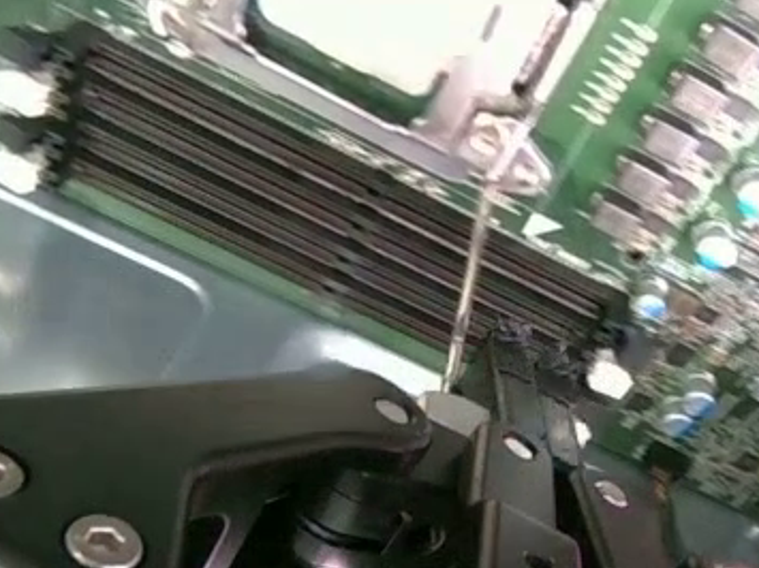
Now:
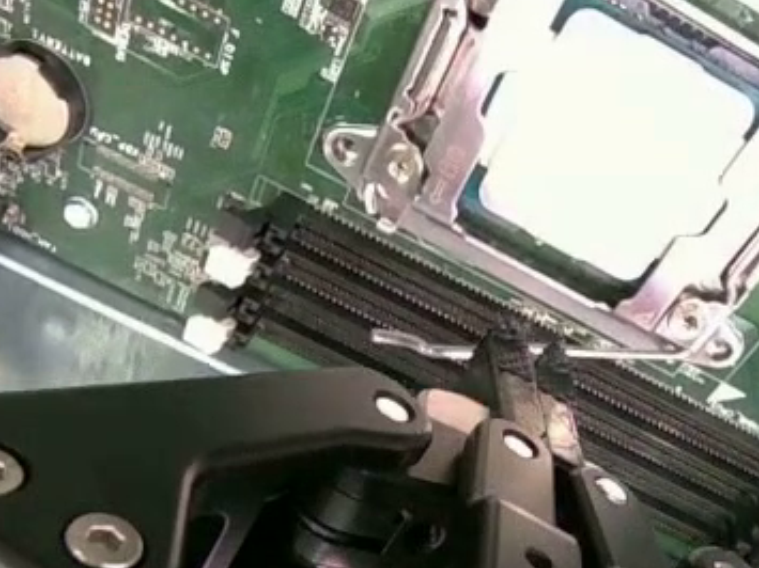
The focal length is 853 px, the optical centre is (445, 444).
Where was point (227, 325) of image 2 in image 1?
[35, 162]
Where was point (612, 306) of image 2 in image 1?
[410, 128]
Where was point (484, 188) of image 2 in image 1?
out of view
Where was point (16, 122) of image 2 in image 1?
out of view
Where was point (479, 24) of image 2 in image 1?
out of view
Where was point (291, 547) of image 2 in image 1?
on the gripper
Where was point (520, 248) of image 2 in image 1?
[314, 69]
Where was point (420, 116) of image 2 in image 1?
out of view
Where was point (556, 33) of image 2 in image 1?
out of view
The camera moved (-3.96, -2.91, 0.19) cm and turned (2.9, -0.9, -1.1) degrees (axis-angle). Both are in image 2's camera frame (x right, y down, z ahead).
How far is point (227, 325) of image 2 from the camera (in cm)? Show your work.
Match in image 1: (35, 162)
Lens distortion: small
Corrected for the turn = (35, 162) rotated by (-2.9, 0.9, 1.1) degrees = (62, 204)
Disparity in x = 62 - 227 = -165 px
Pixels from centre = 62 - 445 = -383 px
Depth = (focal length * move right - pixels from centre * move ahead) / disparity = (853 * (-3.96) - (-383) * 0.19) / (-165) = (-3377.88 - (-72.77)) / (-165) = -3305.11 / (-165) = 20.0 cm
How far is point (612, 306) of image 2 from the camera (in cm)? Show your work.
Match in image 1: (410, 128)
Lens distortion: small
Corrected for the turn = (410, 128) rotated by (-2.9, 0.9, 1.1) degrees = (429, 176)
Disparity in x = 429 - 612 = -183 px
Pixels from centre = 429 - 445 = -16 px
Depth = (focal length * move right - pixels from centre * move ahead) / disparity = (853 * (-3.96) - (-16) * 0.19) / (-183) = (-3377.88 - (-3.04)) / (-183) = -3374.84 / (-183) = 18.4 cm
